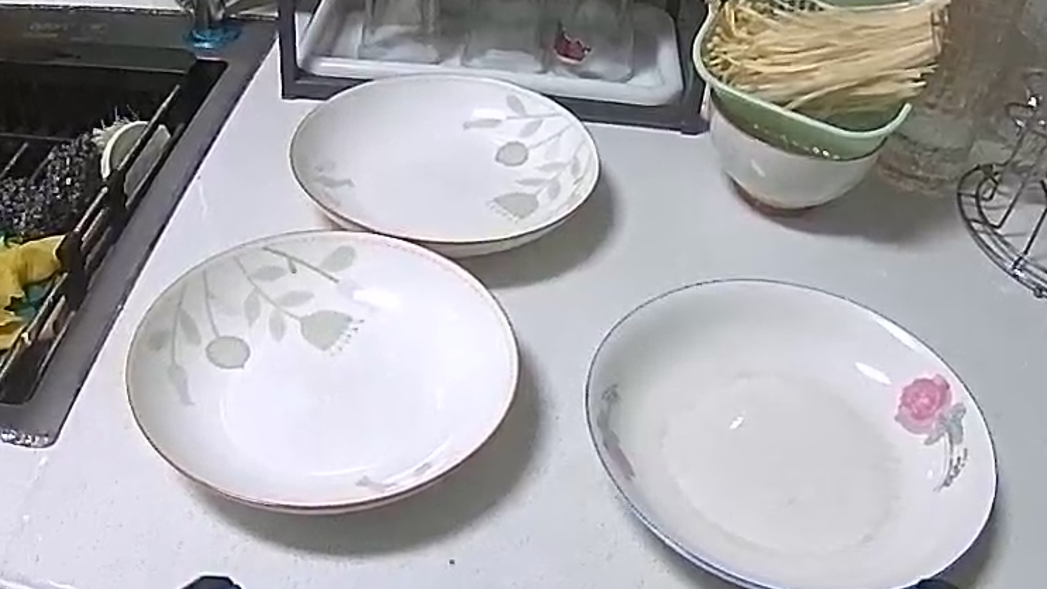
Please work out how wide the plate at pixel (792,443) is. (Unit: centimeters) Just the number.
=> 20.2
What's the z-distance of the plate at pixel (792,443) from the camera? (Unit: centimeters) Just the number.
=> 52.1
